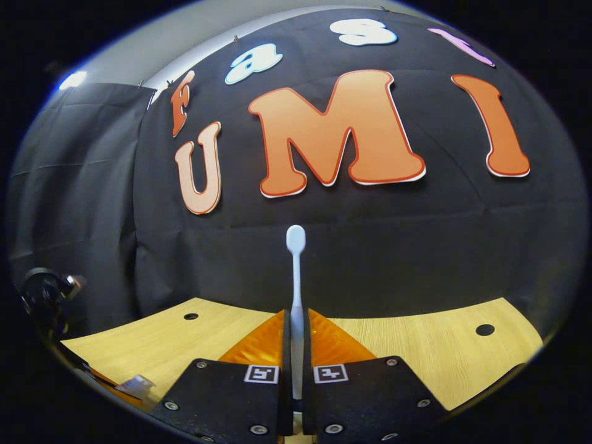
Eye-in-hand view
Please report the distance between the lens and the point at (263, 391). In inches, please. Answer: 1.9in
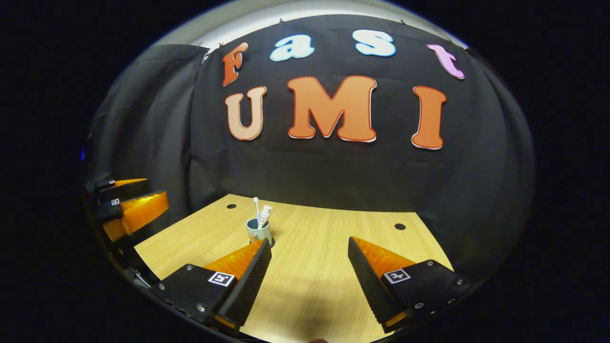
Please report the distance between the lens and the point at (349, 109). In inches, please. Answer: 17.6in
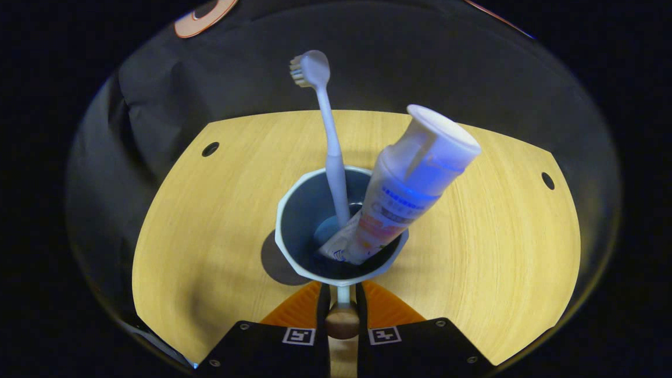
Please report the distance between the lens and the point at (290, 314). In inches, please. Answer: 3.1in
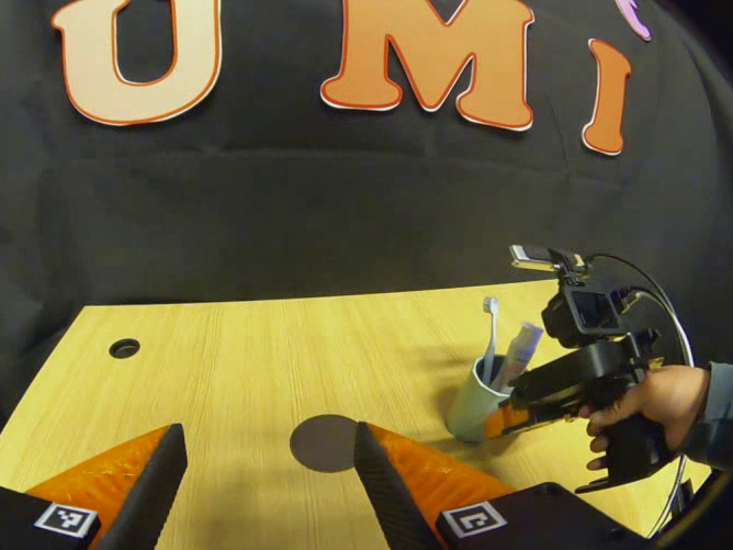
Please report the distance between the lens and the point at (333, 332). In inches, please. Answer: 21.5in
